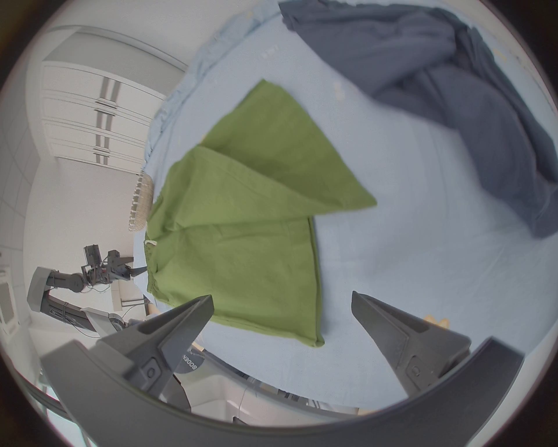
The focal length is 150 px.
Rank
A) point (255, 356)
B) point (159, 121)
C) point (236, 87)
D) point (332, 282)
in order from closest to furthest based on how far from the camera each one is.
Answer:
point (332, 282)
point (255, 356)
point (236, 87)
point (159, 121)

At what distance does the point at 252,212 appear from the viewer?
14.3 centimetres

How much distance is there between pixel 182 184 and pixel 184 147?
0.226 meters

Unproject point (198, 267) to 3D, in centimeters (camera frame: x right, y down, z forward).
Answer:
(-12.1, 6.5, 20.6)

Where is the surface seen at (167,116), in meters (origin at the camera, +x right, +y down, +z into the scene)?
(-0.623, -0.601, 0.613)

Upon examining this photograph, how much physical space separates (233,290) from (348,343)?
135mm

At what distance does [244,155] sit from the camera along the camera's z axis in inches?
7.39

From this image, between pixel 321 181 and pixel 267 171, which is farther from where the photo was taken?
pixel 267 171

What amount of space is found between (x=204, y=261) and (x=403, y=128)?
280mm

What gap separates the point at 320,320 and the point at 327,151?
155 mm

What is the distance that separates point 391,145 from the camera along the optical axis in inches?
3.87

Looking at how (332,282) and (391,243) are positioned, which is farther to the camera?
(332,282)

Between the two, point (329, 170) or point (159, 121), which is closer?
point (329, 170)

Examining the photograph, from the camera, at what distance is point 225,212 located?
0.525ft

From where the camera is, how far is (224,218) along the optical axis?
0.535 feet

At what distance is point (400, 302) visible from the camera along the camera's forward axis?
85 millimetres

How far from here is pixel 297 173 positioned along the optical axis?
0.144 meters

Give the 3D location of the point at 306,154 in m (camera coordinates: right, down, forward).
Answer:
(0.028, -0.068, 0.140)

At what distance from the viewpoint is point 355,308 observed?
0.083 metres

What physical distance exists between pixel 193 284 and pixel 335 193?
229 mm

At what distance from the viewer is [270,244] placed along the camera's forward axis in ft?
0.500

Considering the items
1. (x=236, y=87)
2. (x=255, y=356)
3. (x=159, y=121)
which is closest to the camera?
(x=255, y=356)

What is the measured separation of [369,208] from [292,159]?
3.53 inches
